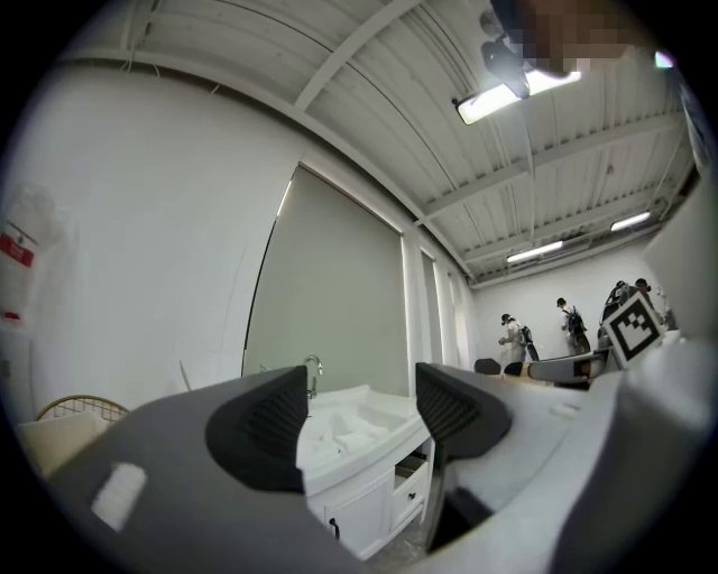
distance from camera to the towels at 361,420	2.0 ft
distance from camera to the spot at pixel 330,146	4.4 ft
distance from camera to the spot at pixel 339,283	4.1 ft
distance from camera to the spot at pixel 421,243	7.8 ft
